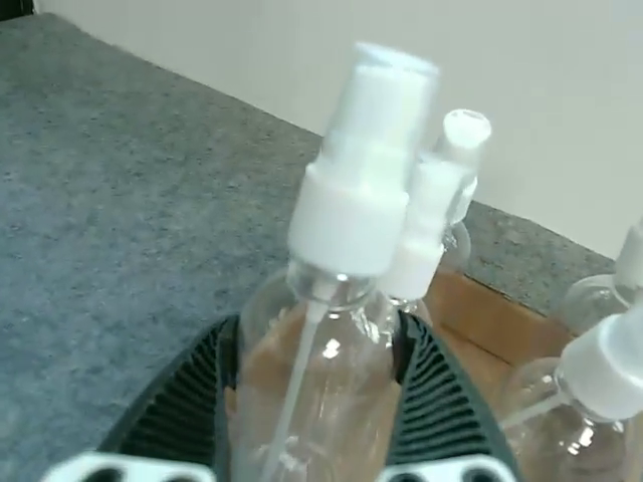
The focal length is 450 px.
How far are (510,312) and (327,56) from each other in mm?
269

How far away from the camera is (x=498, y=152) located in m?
0.36

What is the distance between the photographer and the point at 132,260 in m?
0.24

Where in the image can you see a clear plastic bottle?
[318, 391]

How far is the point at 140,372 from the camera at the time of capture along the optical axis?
0.668 ft

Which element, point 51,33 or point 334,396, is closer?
point 334,396

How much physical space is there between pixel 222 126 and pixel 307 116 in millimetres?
71

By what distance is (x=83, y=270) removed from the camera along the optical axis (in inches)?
9.31

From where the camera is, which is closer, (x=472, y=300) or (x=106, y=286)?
(x=106, y=286)

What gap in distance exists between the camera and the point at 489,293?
0.25 m

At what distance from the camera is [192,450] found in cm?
8.2

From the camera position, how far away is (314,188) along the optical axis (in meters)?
0.09

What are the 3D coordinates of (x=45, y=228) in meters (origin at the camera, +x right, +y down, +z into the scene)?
(-0.160, -0.007, 0.252)

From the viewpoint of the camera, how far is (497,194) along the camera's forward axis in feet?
1.22

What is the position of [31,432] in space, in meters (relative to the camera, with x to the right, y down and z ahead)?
(-0.120, 0.076, 0.180)

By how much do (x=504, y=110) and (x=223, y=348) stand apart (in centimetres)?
30.3

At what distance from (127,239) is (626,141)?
32.7 centimetres

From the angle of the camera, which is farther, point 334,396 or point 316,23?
point 316,23
